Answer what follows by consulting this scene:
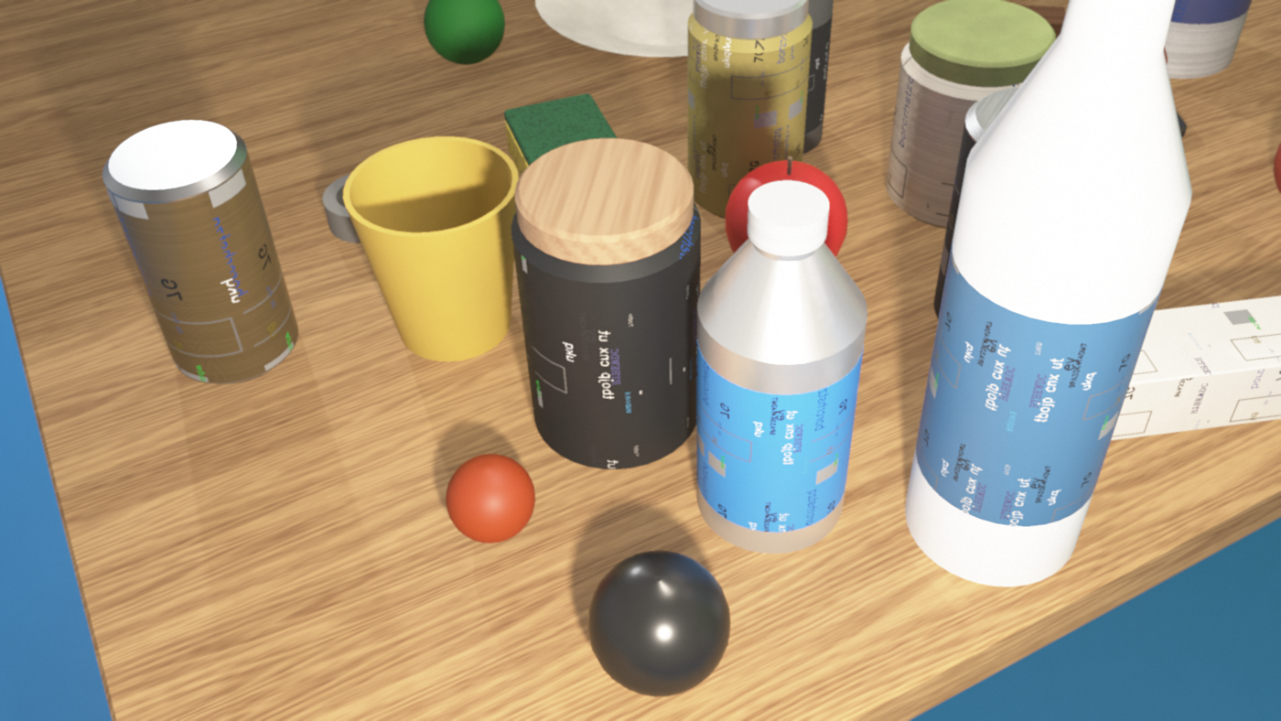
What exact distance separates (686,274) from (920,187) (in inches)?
9.33

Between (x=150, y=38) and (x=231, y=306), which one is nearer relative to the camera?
(x=231, y=306)

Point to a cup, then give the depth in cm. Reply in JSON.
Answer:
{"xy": [446, 269], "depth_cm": 59.2}

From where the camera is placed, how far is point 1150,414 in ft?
1.90

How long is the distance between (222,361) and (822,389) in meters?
0.32

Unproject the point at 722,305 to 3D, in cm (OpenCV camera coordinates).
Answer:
(3.2, -2.2, 47.8)

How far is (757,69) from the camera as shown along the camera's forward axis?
653 millimetres

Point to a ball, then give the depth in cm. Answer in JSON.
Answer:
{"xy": [659, 623], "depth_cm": 45.9}

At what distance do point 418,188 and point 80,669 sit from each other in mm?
1131

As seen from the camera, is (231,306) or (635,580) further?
(231,306)

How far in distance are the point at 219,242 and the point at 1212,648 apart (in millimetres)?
1330

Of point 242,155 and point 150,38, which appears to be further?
point 150,38

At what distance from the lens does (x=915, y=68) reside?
67.2 cm

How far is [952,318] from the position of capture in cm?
46.5

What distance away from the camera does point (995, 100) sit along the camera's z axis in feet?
1.94

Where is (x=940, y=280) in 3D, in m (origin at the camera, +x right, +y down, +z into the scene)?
(0.157, -0.042, 0.642)

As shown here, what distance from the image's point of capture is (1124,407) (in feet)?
1.89

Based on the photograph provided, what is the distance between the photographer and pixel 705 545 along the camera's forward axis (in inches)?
21.66

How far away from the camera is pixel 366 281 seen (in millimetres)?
697
